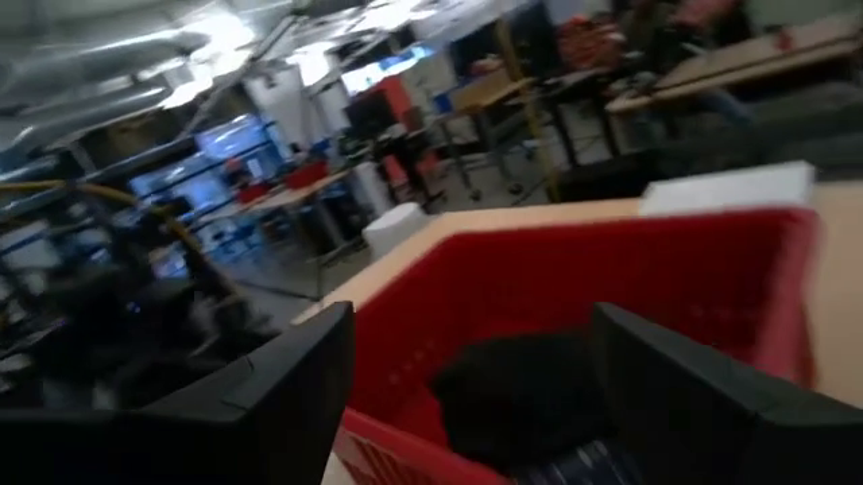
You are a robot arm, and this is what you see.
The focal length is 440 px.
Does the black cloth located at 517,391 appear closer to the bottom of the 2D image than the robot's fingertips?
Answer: yes
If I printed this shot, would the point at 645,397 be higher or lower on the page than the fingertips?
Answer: lower
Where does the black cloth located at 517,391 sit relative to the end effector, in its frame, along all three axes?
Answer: 7.9 centimeters to the right, 26.8 centimeters down and 30.8 centimeters forward
